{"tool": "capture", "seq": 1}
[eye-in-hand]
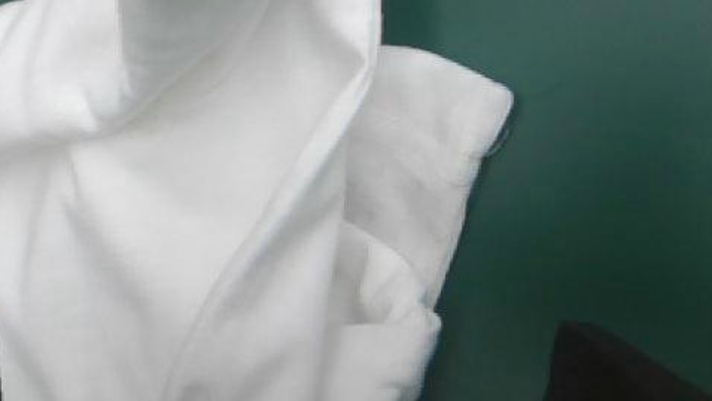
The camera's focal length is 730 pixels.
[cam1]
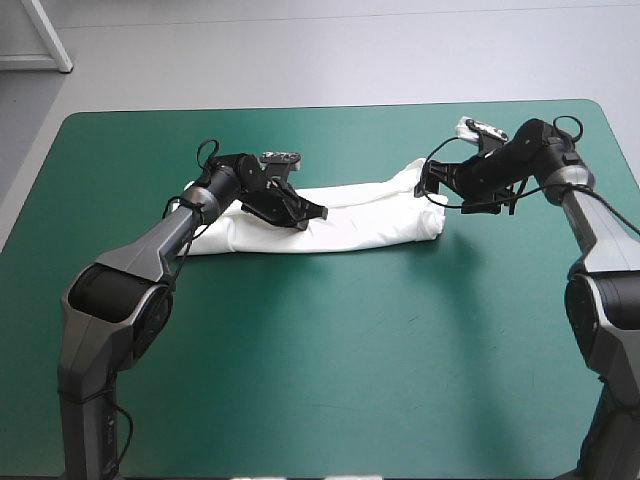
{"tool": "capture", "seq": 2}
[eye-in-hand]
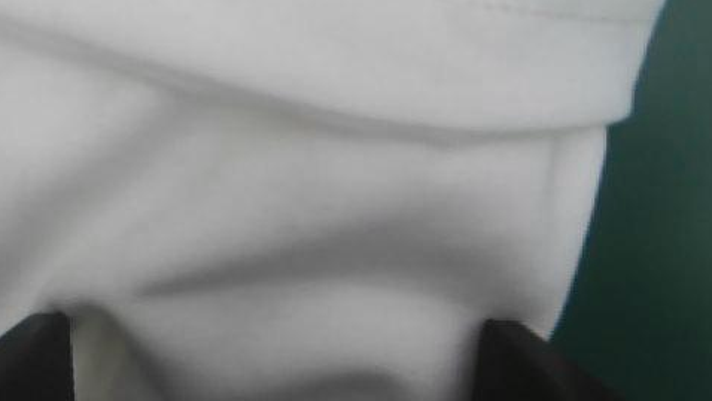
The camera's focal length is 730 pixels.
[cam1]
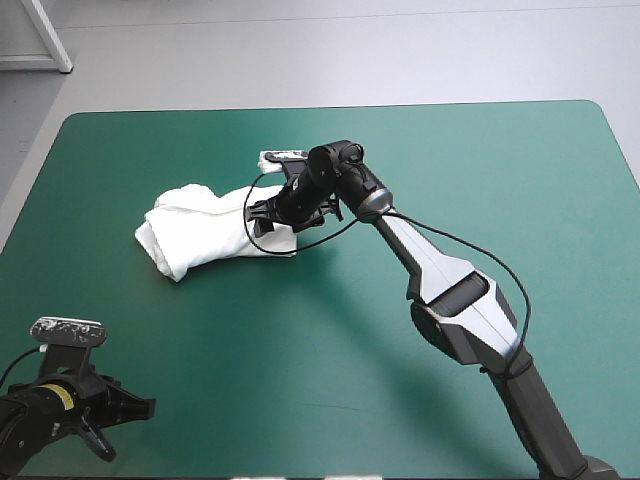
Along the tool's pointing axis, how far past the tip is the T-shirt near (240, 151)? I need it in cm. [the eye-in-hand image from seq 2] Around 1.1 centimetres to go.
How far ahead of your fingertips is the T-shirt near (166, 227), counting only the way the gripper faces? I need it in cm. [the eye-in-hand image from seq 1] 5.6 centimetres or so.
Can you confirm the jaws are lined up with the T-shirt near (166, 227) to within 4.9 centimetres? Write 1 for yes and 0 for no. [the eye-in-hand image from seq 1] 1
